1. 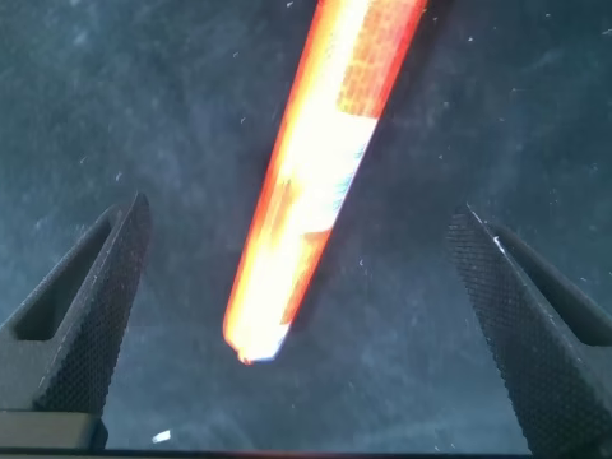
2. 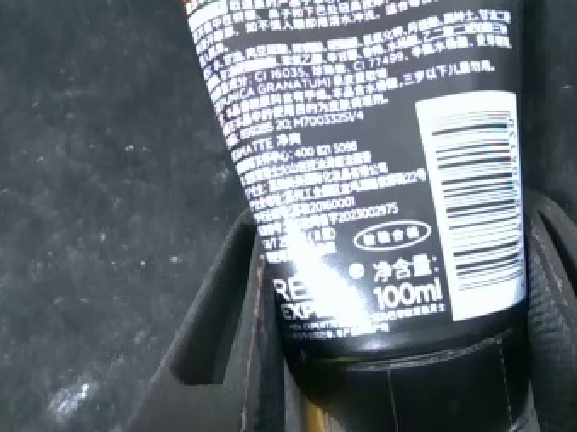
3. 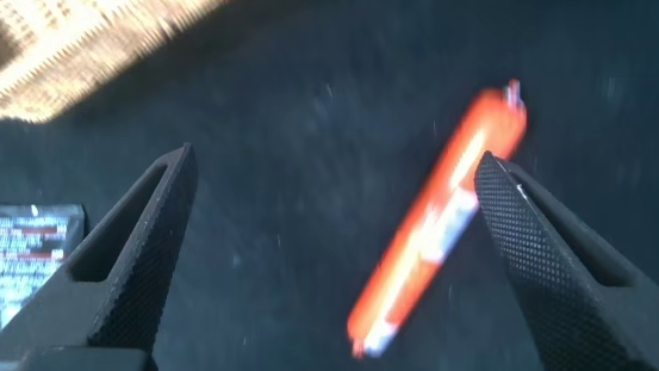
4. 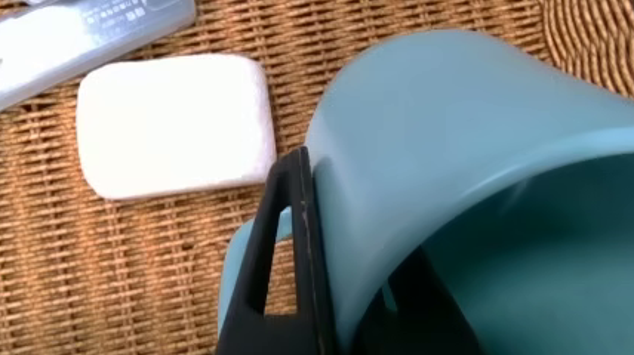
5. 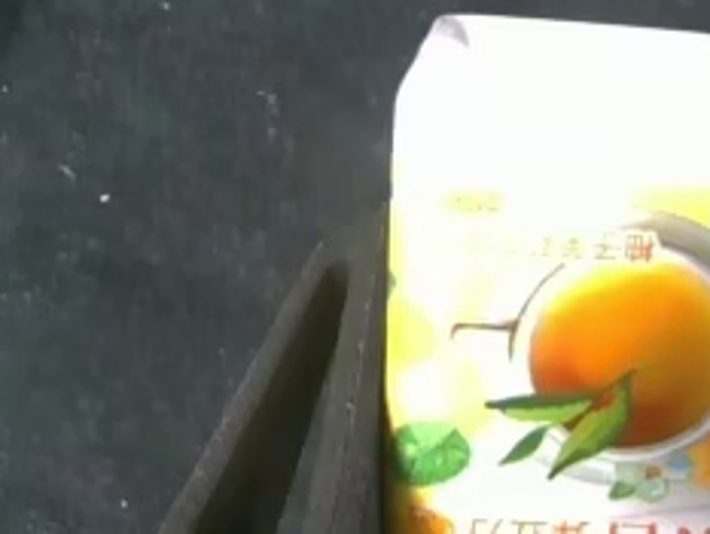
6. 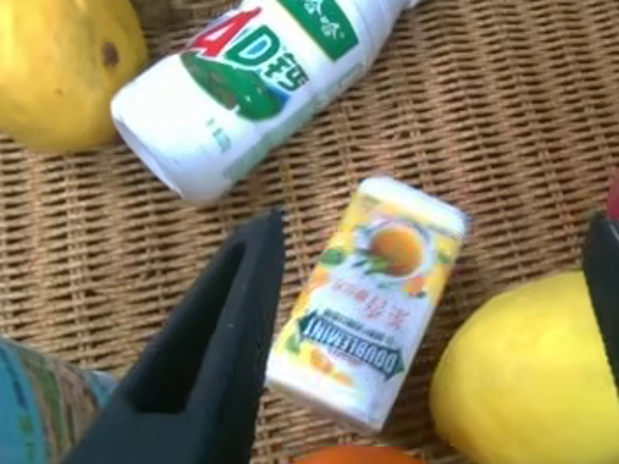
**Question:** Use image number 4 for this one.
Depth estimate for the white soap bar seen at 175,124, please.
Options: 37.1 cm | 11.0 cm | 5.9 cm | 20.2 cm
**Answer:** 20.2 cm

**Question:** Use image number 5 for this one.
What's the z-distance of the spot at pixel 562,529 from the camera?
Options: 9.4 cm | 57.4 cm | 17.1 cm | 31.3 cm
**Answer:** 9.4 cm

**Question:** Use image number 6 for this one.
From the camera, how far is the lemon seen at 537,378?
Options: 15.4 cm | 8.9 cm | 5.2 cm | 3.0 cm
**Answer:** 15.4 cm

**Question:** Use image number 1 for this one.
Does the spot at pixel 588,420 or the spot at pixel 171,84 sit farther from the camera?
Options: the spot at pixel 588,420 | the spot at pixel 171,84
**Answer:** the spot at pixel 171,84

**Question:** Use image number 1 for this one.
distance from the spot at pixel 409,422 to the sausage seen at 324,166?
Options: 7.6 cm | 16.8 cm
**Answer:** 16.8 cm

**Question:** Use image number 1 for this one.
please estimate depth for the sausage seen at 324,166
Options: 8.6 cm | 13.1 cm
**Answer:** 13.1 cm

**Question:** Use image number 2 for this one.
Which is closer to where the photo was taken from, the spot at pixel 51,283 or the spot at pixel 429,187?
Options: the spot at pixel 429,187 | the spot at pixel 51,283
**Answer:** the spot at pixel 429,187

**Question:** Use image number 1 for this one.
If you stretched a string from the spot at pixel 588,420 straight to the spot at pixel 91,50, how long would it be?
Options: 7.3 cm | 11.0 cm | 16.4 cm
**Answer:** 16.4 cm

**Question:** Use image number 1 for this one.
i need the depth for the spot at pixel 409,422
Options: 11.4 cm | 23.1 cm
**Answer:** 23.1 cm

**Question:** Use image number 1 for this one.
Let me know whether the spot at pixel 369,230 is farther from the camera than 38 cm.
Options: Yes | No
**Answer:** No

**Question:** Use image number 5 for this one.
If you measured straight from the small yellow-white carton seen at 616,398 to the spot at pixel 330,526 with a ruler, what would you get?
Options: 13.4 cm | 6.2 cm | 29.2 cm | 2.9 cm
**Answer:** 2.9 cm

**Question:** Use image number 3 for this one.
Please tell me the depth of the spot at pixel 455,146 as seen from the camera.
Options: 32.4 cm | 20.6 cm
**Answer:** 20.6 cm

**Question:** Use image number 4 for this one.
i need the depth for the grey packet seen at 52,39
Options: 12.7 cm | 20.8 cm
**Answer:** 20.8 cm

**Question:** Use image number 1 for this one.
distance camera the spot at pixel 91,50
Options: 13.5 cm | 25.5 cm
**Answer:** 13.5 cm

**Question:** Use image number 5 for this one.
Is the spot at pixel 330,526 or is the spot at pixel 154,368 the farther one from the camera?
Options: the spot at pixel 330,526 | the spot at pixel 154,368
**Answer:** the spot at pixel 154,368

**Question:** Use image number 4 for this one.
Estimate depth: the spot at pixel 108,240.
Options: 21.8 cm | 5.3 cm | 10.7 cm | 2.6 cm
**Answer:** 21.8 cm

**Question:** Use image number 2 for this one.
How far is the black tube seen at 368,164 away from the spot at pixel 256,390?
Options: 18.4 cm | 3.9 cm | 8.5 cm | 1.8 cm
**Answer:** 3.9 cm

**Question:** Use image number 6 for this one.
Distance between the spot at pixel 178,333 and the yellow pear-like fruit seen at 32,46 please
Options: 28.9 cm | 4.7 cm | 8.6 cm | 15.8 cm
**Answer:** 15.8 cm

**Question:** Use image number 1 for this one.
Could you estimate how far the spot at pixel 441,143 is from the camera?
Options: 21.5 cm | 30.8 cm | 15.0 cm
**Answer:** 15.0 cm

